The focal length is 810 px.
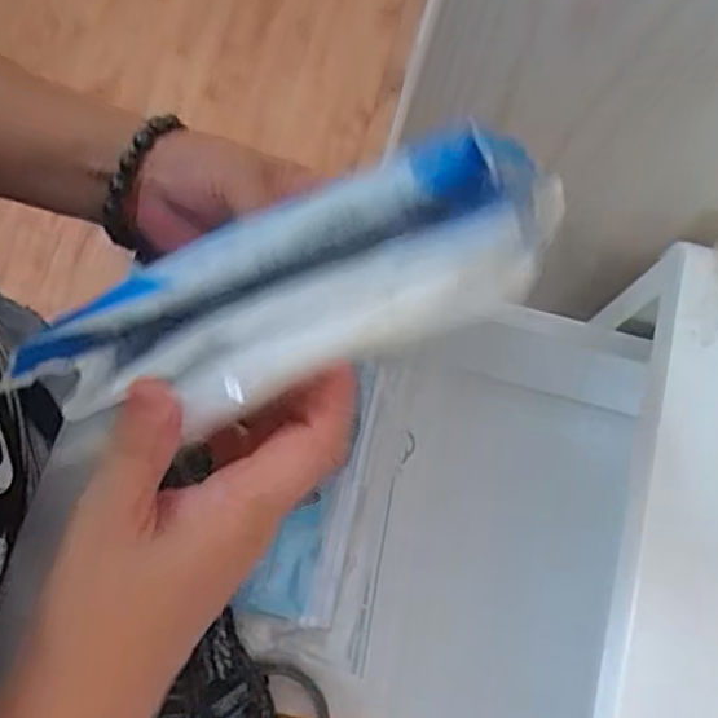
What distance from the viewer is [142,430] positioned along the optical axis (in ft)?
0.805

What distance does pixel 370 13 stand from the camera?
64.15 inches

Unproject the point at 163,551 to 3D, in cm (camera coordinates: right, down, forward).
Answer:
(-6.4, 6.2, 25.3)

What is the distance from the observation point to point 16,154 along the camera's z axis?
1.299 ft

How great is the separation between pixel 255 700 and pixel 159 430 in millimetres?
277

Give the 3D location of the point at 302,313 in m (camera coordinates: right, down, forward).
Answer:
(-0.020, -0.015, 0.262)

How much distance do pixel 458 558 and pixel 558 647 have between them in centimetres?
8.1

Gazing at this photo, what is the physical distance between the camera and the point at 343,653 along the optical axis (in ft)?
1.669

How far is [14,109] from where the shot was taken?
0.392 metres

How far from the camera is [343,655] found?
1.668 ft

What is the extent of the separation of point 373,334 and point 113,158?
0.692 ft

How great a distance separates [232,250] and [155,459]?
83 millimetres

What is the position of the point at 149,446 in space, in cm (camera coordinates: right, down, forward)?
(-6.7, 2.7, 24.7)

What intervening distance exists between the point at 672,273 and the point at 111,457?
0.338m

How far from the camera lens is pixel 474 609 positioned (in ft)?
1.776

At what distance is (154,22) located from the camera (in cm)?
180.8

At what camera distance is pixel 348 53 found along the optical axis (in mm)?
1687

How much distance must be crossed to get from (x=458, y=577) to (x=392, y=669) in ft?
0.243
